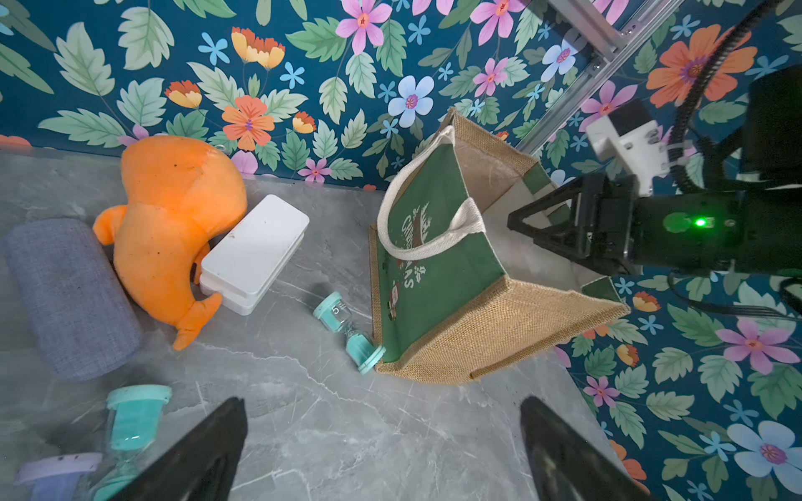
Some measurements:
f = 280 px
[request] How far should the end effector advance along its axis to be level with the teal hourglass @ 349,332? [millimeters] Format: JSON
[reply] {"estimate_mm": 224}
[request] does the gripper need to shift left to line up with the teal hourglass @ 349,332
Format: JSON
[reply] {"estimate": true}
